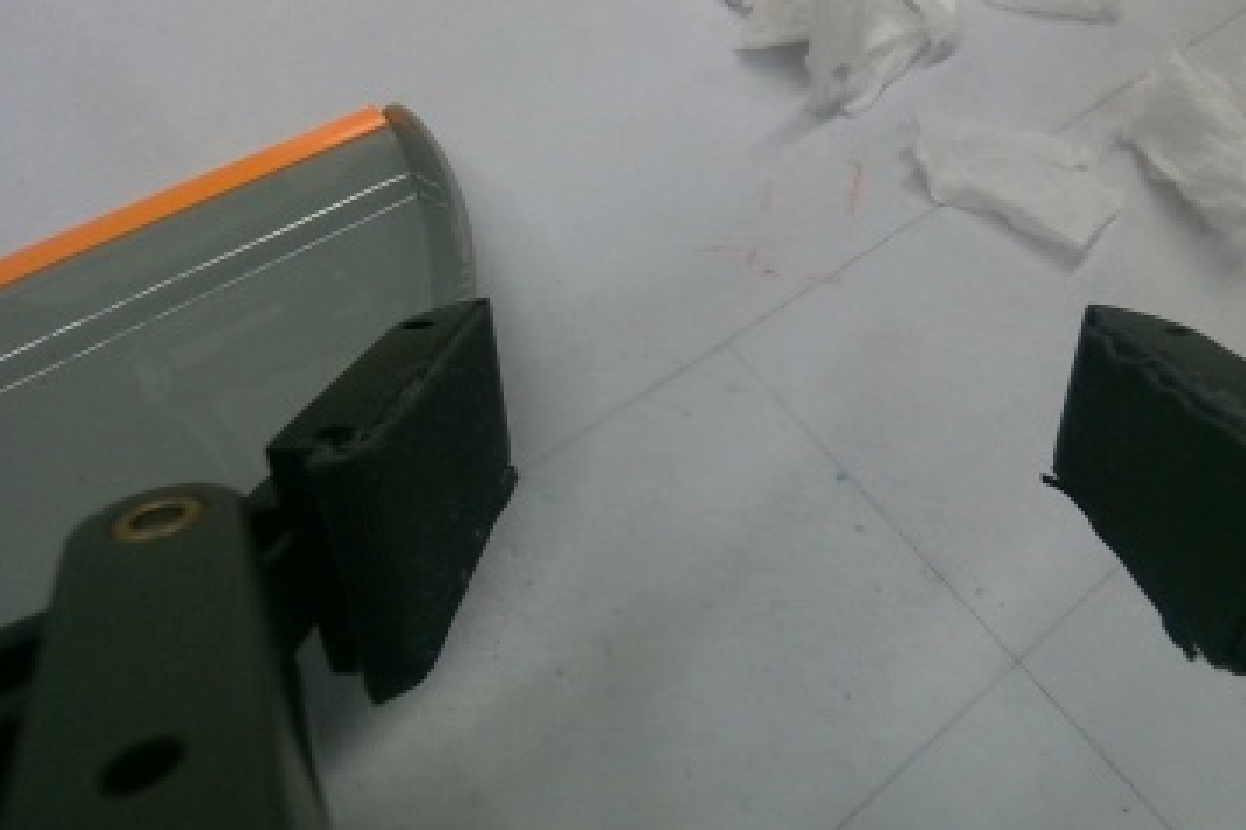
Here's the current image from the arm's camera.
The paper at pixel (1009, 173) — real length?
5.5 cm
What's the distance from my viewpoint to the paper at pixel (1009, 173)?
20.3 cm
